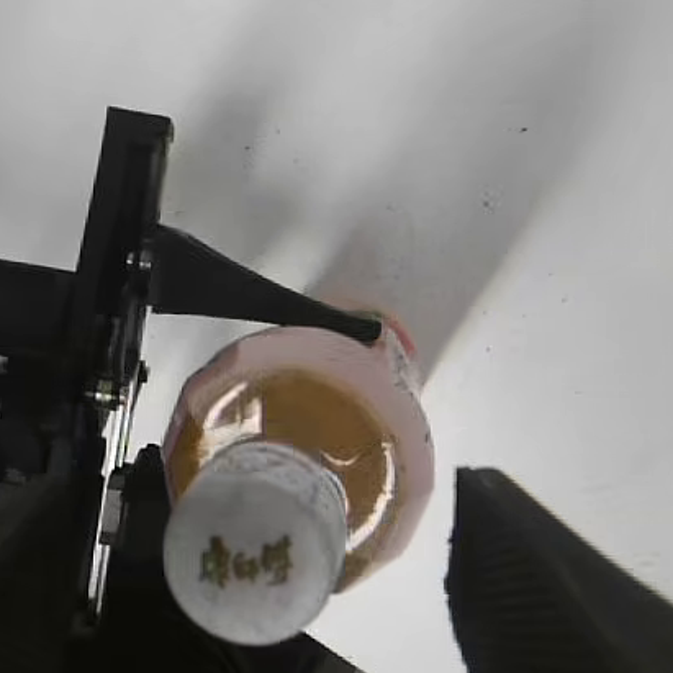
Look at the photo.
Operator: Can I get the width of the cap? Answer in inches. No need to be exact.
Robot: 1 inch.
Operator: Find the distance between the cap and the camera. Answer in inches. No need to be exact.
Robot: 5 inches.
